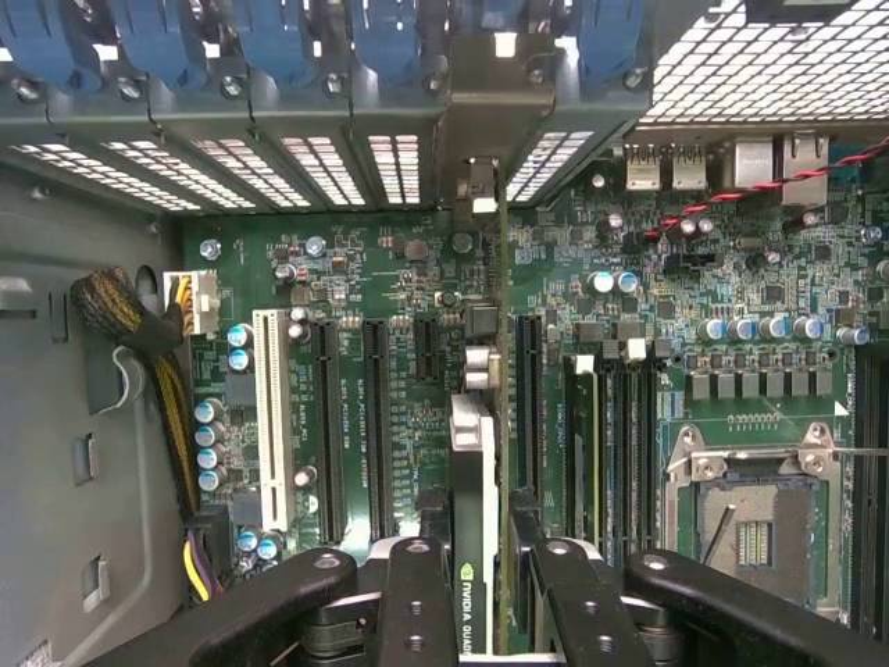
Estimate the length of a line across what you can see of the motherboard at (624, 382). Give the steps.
Physical size ≈ 28.2 cm
Edge pixels: (191, 358), (874, 397)
Apparent size = sqrt((874 - 191)^2 + (397 - 358)^2) = 684 px
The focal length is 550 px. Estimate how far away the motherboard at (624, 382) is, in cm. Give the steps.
Depth = focal length * physical size / apparent size = 550 * 28.2 / 684 = 22.7 cm
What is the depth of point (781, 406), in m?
0.227
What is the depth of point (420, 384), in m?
0.222
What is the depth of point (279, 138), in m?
0.123
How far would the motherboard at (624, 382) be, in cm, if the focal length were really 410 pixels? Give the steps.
Depth = focal length * physical size / apparent size = 410 * 28.2 / 684 = 16.9 cm
